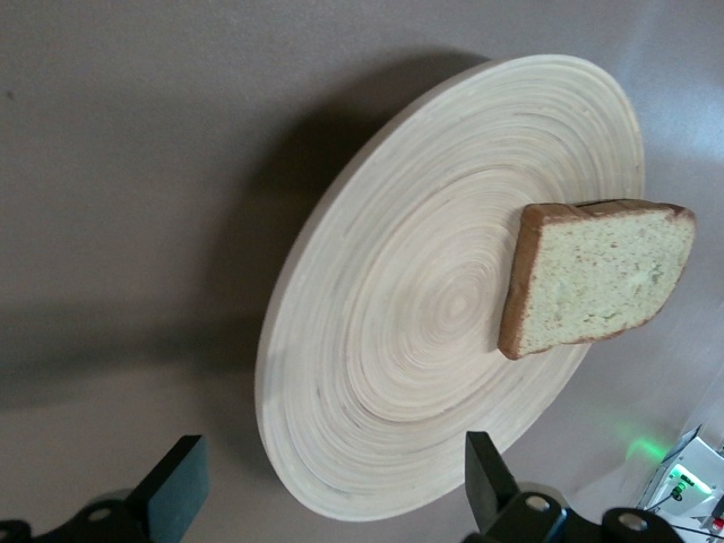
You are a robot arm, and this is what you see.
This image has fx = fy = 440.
The spot at pixel column 630, row 122 appears at a camera distance of 26.0 cm.
Of the spot at pixel column 71, row 45 and the spot at pixel column 639, row 308, the shallower in depth is the spot at pixel column 71, row 45.
Seen from the camera, the spot at pixel column 385, row 158 lies at a depth of 17.4 cm.
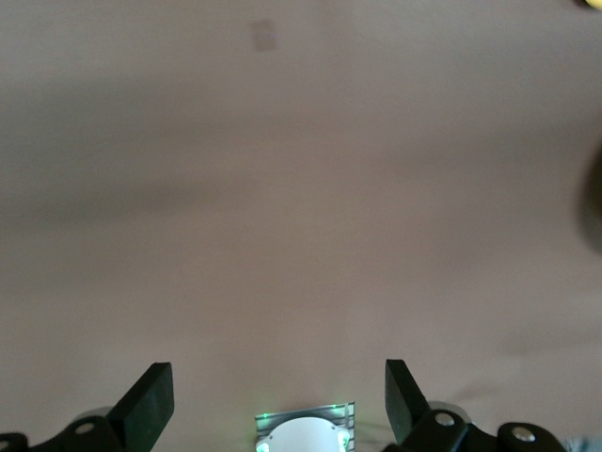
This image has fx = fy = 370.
The spot at pixel column 561, row 72 appears at a camera distance of 45.2 cm.
Of the spot at pixel column 393, row 406 and the spot at pixel column 4, row 290, the shallower in depth is the spot at pixel column 393, row 406.
Seen from the camera, the spot at pixel column 187, row 285 lies at a depth of 53.3 cm.
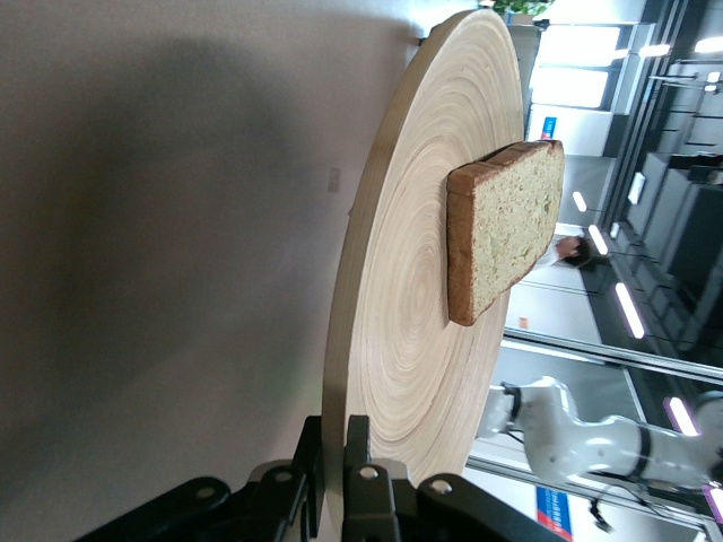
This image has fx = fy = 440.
The spot at pixel column 36, row 331 appears at a camera distance of 14.5 cm.
Of the spot at pixel column 453, row 344 and the spot at pixel column 20, row 245, the shallower in depth is the spot at pixel column 20, row 245.
Seen from the camera, the spot at pixel column 63, row 76 lies at a depth of 14.0 cm.
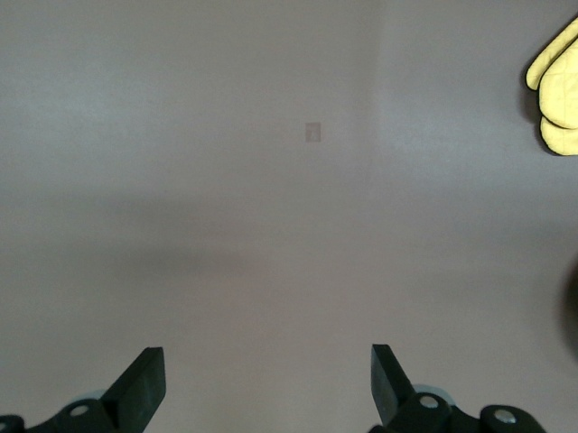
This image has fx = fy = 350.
The spot at pixel column 235, row 50 appears at a camera distance of 51.8 cm.
Seen from the camera, the spot at pixel column 331, row 188 lies at a depth of 55.3 cm.
